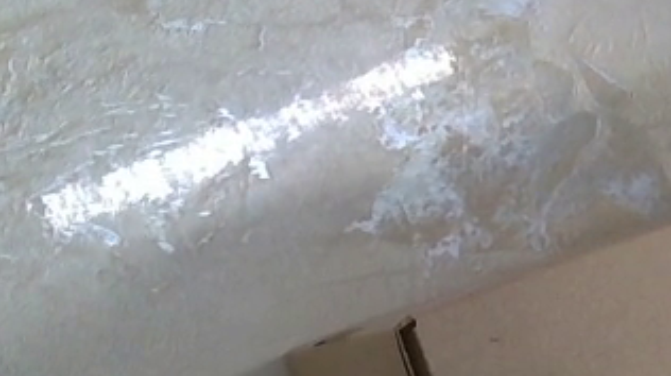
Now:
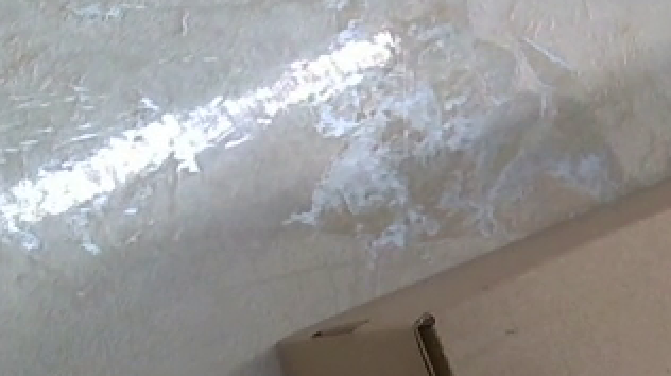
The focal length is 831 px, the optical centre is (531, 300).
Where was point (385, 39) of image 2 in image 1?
[449, 57]
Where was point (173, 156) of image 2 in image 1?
[245, 162]
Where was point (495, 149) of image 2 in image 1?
[550, 166]
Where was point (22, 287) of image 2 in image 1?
[102, 281]
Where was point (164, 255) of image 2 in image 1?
[233, 257]
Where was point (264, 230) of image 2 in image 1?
[327, 236]
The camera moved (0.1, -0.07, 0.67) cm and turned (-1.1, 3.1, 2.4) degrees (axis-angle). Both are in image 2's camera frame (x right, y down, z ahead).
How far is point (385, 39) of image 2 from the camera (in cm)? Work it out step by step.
Same point in image 1: (449, 57)
Lens distortion: small
Without the rotation = (449, 57) rotated by (1.1, -3.1, -2.4) degrees = (392, 42)
Parallax in x = 392 − 385 = 7 px, too small to triangulate
Depth ≈ 22.9 cm
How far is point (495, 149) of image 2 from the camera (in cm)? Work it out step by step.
Same point in image 1: (550, 166)
Lens distortion: small
Without the rotation = (550, 166) rotated by (1.1, -3.1, -2.4) degrees = (499, 150)
Parallax in x = 499 − 495 = 4 px, too small to triangulate
Depth ≈ 24.8 cm
